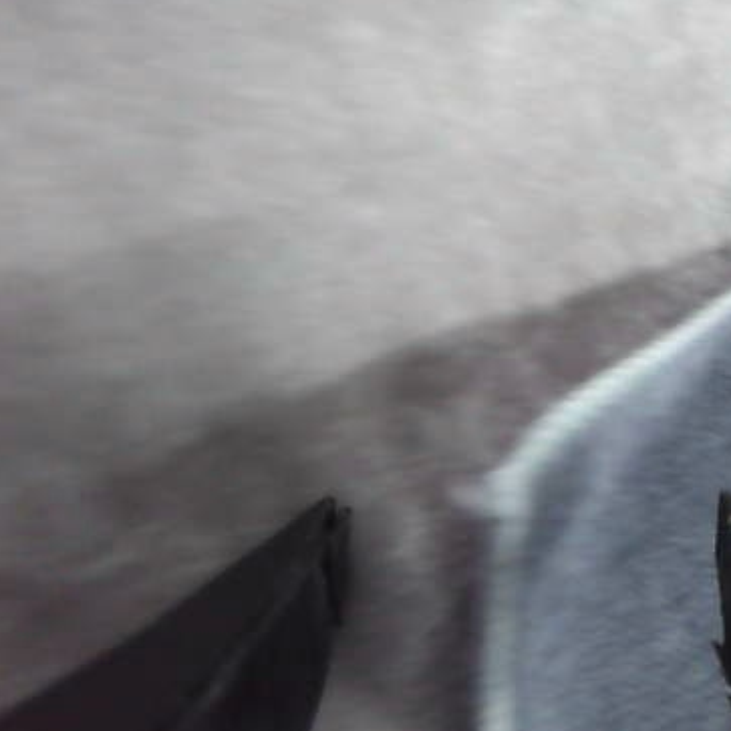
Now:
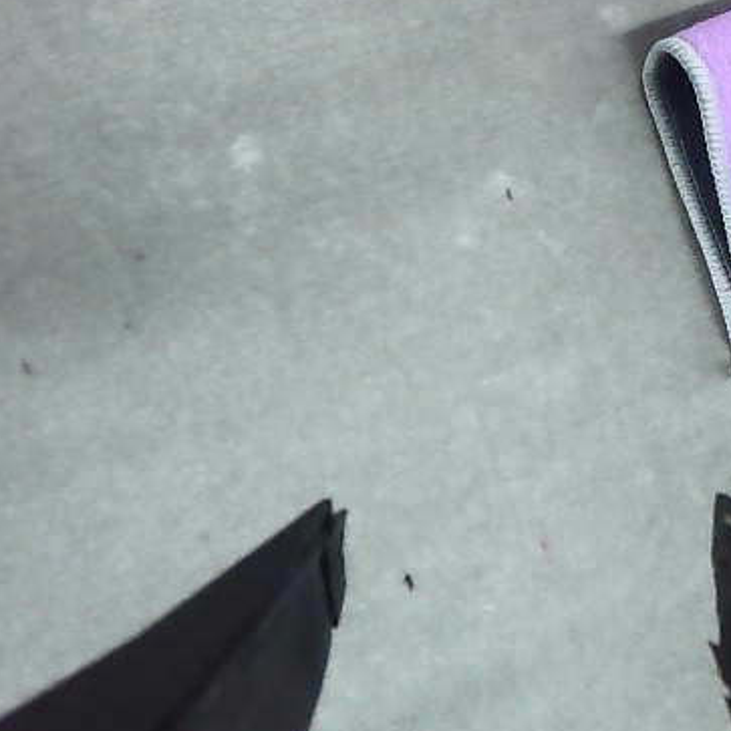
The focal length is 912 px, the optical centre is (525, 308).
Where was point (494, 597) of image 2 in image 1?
out of view
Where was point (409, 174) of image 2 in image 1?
out of view
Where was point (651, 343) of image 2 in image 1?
out of view
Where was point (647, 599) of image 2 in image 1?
out of view
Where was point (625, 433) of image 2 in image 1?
out of view
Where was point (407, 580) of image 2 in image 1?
out of view
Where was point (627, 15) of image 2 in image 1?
out of view
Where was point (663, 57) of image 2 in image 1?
out of view
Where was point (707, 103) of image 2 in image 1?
out of view
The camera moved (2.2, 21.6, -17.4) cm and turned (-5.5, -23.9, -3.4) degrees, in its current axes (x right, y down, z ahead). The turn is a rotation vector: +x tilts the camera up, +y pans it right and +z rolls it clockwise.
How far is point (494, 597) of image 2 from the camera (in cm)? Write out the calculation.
Same point in image 1: out of view, so can't triangulate
Depth by eye ~ 28.8 cm
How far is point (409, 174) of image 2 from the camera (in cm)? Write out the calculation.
Same point in image 1: out of view, so can't triangulate
Depth by eye ~ 28.7 cm
